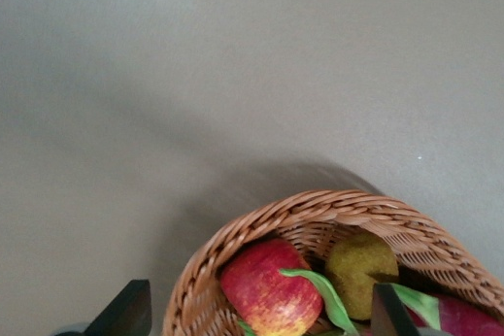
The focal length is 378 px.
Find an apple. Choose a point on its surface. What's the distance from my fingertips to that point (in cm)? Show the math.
Where the fingertips would meet: at (262, 305), depth ≈ 16.4 cm
Apple: at (271, 291), depth ≈ 24.5 cm
Forward = object depth − fingertip depth = 24.5 − 16.4 = 8.1 cm
Right of the fingertips ≈ 0.1 cm
Down from the fingertips ≈ 2.1 cm
Total distance = √(forward² + right² + down²) = √(8.1² + 0.1² + 2.1²) = 8.4 cm
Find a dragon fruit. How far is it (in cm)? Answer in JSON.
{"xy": [473, 327], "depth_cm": 26.0}
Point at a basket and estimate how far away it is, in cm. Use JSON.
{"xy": [200, 276], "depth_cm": 25.6}
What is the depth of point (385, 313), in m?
0.13
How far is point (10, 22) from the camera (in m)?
0.28
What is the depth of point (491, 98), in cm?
31.5
